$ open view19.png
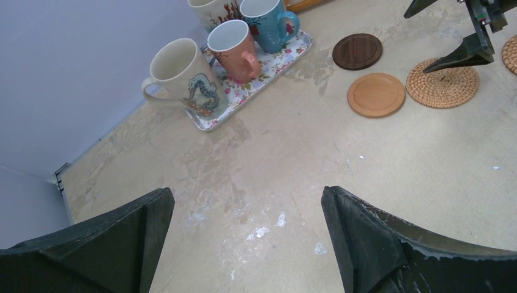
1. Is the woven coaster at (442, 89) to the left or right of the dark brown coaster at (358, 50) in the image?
right
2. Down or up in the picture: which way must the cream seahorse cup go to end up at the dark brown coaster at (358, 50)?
up
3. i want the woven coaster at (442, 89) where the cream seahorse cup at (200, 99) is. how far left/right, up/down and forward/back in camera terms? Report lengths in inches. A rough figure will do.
15 left, then 0 down, then 3 forward
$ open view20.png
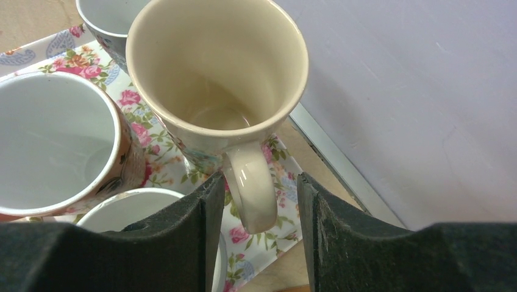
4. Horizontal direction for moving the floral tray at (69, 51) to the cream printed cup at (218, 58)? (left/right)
right
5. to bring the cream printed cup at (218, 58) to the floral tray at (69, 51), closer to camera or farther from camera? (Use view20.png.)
farther
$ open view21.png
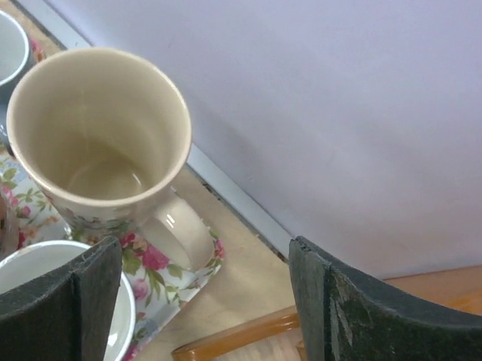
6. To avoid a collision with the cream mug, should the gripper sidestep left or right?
right
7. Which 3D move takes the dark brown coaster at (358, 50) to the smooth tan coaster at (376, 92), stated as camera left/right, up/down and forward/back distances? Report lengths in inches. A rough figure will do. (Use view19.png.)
0 right, then 4 down, then 2 back
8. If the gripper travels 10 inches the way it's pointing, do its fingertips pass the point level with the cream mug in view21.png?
Yes.
